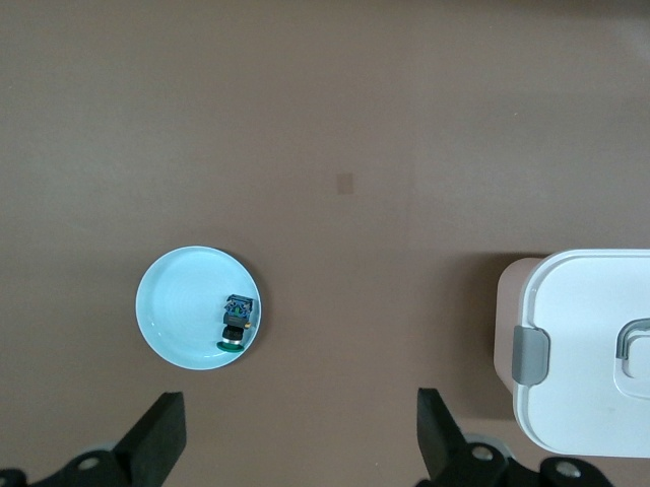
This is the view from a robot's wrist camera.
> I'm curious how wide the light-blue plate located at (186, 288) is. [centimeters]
18.3 centimeters
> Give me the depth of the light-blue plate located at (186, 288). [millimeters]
587 millimeters
